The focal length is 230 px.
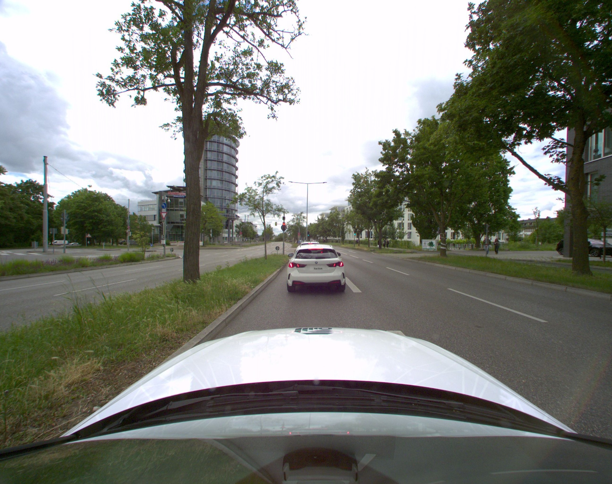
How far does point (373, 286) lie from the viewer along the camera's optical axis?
7.74 m

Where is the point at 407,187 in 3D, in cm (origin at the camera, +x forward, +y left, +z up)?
(1915, -816, 433)

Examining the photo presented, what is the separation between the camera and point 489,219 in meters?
30.9

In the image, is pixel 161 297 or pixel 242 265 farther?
pixel 242 265

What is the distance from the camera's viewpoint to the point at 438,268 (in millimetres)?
12266

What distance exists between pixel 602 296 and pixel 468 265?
5.92 m

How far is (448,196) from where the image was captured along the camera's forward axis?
677 inches

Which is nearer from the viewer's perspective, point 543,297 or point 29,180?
point 543,297

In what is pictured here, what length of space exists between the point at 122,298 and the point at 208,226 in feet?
178

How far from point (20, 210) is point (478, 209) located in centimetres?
7852

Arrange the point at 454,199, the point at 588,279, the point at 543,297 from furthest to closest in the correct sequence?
the point at 454,199
the point at 588,279
the point at 543,297

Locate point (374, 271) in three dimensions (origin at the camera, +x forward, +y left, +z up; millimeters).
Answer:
(11364, -3173, -1529)

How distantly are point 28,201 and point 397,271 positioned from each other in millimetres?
86821

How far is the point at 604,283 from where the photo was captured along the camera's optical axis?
250 inches

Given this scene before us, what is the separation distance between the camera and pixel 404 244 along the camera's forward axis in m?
37.4

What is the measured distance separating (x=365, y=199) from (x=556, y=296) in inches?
997

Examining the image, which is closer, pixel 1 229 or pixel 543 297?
pixel 543 297

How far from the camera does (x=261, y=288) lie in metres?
7.28

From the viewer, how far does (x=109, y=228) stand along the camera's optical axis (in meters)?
47.2

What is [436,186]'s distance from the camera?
53.8 ft

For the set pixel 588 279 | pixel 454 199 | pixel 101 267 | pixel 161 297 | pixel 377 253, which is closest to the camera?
pixel 161 297

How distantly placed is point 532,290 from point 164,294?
10067 mm

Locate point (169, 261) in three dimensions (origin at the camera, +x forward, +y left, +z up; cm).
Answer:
(2004, 1228, -182)
